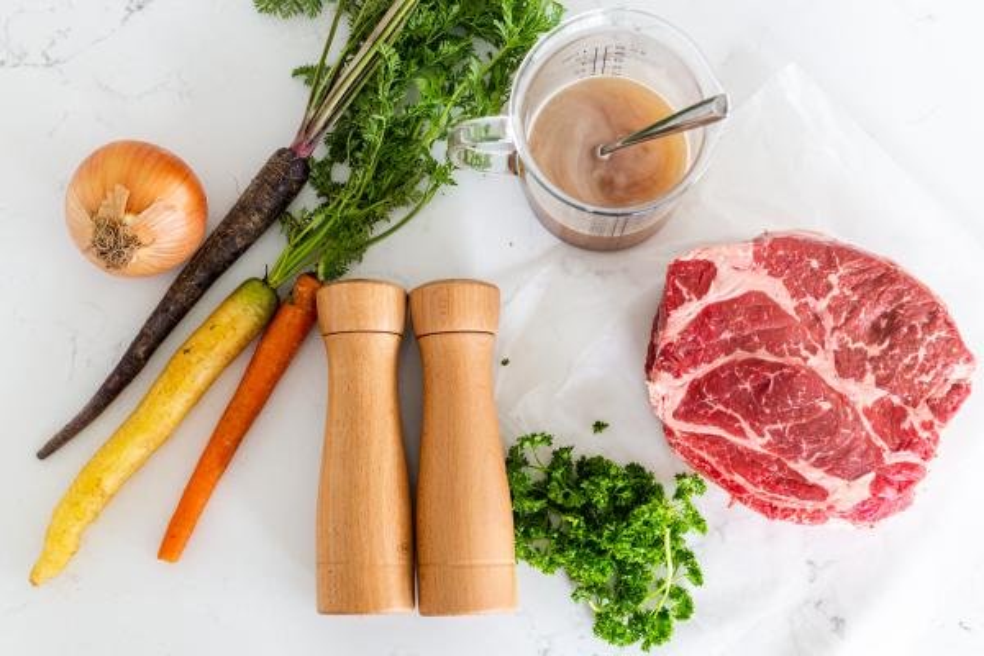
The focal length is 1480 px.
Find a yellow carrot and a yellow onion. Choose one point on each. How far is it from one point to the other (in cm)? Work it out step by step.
Yellow carrot: at (153, 420), depth: about 89.8 cm
Yellow onion: at (135, 209), depth: about 86.4 cm
Offset in the image plane: about 12.6 cm
Depth offset = 89.8 - 86.4 = 3.4 cm
Total distance = sqrt(offset in the image plane^2 + depth offset^2) = sqrt(12.6^2 + 3.4^2) = 13.1 cm
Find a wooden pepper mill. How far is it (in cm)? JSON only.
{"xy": [460, 455], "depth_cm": 84.0}
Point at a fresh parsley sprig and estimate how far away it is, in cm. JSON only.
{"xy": [609, 537], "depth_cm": 86.2}
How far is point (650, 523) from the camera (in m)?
0.86
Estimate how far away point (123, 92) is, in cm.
93.8
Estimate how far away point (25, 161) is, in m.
0.93
